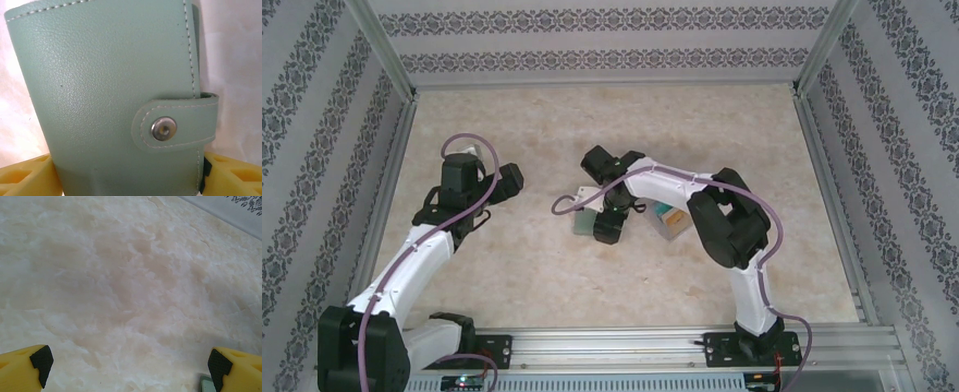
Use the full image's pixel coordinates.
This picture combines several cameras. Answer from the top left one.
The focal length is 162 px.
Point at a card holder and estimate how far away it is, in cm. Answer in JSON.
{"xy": [114, 81], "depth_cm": 5.9}
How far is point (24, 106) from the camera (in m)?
0.09
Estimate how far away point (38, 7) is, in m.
0.05
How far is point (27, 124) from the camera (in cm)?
9.0
